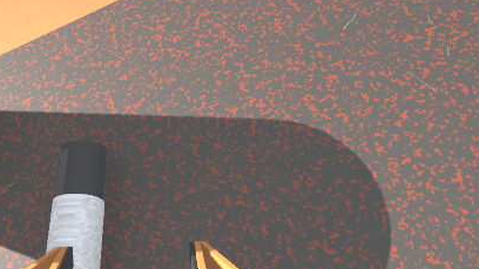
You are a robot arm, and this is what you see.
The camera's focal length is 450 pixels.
The spot at <422, 234> is positioned to the gripper's right.
The fingertips will meet the spot at <236, 21> after a gripper-frame move of 4 centimeters to the right, 7 centimeters up and 8 centimeters forward.
The lateral shift required before the jaws line up with the battery is 2 centimeters to the left.
